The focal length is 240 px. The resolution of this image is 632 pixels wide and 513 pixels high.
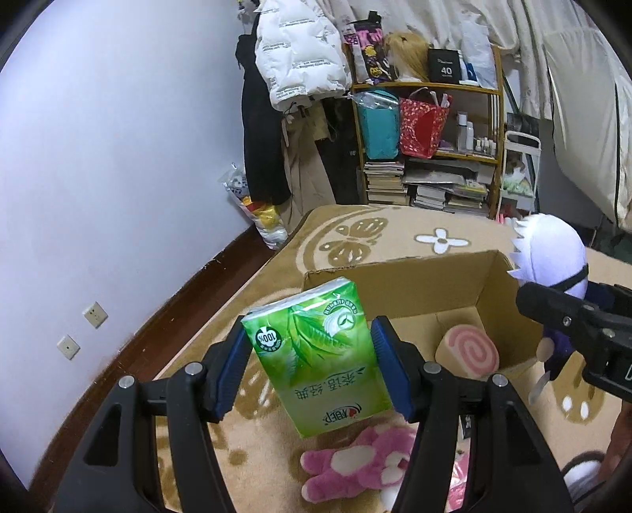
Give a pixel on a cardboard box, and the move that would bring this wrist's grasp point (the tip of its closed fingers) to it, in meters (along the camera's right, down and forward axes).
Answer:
[415,284], offset (0.123, -0.002, 0.141)

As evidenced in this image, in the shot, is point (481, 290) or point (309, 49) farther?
point (309, 49)

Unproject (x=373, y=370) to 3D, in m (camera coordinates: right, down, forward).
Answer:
(0.028, 0.052, 0.101)

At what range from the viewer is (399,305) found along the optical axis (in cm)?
29.7

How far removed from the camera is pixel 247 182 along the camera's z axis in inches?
41.92

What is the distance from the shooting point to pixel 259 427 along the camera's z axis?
0.233 m

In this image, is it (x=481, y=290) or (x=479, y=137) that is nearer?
(x=481, y=290)

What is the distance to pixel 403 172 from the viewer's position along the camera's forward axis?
3.489 feet

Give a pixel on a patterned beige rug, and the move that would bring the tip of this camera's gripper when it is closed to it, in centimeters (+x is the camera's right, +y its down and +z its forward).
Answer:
(395,237), offset (16.8, -7.5, 34.4)

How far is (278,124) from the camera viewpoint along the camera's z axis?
3.010 feet

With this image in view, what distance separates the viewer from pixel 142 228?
2.690 ft

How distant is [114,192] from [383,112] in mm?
1121

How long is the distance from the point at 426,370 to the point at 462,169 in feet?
3.958

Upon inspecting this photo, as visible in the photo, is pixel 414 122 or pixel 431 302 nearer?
pixel 431 302

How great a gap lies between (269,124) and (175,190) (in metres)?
0.493

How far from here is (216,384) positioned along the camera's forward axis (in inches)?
2.68

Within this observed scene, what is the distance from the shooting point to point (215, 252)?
118.8 centimetres

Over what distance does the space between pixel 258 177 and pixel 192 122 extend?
42.1 centimetres

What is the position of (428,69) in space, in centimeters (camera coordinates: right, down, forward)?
(49.9, -80.9, 72.6)
